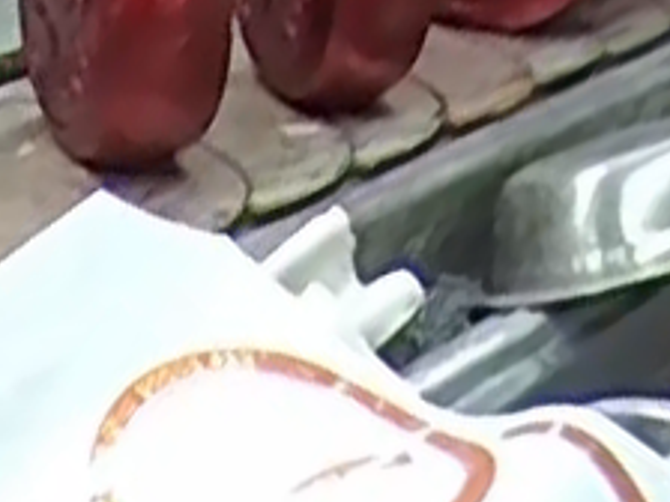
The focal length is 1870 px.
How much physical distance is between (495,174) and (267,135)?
111 millimetres

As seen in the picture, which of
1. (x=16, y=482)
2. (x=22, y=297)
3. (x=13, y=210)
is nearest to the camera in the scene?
(x=16, y=482)

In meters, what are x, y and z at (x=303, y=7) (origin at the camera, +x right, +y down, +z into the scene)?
(-0.016, -0.118, 0.920)

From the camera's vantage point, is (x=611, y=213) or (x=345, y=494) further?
(x=611, y=213)

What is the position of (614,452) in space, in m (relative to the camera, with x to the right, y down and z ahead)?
(0.098, 0.072, 0.679)

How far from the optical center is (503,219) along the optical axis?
87.9 centimetres

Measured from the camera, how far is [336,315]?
756mm

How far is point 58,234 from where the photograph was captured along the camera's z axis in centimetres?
69.3

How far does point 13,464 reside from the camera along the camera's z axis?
24.34 inches

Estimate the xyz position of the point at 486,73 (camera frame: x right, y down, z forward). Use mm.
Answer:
(73, -87, 935)

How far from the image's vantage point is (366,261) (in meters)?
0.828

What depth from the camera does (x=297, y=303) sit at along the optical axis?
745mm

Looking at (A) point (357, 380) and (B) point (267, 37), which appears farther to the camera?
(B) point (267, 37)

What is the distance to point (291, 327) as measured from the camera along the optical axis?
0.738 metres

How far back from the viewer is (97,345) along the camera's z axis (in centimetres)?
68.6

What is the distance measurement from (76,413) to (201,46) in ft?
0.663

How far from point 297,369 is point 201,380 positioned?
46mm

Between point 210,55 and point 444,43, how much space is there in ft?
0.627

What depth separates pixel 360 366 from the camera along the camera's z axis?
739 mm

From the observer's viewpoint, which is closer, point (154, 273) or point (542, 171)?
point (154, 273)

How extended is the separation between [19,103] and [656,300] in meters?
0.320

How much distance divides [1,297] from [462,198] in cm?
27.7

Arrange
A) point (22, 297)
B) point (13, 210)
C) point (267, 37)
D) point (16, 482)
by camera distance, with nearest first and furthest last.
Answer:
1. point (16, 482)
2. point (22, 297)
3. point (13, 210)
4. point (267, 37)
